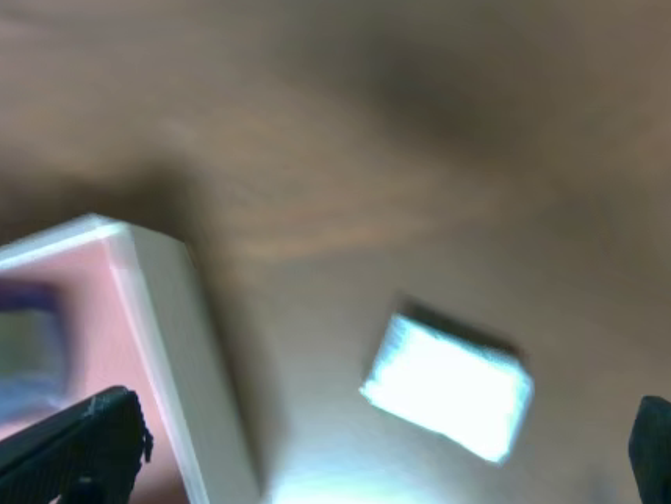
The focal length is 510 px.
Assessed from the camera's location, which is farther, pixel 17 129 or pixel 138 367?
pixel 17 129

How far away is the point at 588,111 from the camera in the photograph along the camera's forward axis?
0.342 metres

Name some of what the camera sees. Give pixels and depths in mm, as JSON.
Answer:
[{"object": "carton", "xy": [448, 382], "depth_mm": 332}]

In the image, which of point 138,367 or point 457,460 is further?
point 138,367

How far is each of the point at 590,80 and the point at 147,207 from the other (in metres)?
0.324

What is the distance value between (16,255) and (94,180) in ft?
0.342

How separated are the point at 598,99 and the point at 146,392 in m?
0.370

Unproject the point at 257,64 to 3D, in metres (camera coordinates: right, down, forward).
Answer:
(-0.055, -0.133, 0.366)

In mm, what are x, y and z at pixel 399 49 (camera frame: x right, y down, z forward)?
(46, -145, 358)

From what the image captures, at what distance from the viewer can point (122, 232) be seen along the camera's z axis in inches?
11.06

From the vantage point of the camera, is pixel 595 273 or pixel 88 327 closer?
pixel 595 273

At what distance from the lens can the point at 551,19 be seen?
35.1 centimetres

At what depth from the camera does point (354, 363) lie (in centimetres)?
34.0

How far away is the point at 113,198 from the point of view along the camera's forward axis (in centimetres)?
36.6

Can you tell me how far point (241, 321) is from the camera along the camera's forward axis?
350 mm

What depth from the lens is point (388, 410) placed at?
0.336 m

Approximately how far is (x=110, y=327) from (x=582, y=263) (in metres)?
0.323

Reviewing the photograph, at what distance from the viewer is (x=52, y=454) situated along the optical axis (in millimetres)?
78
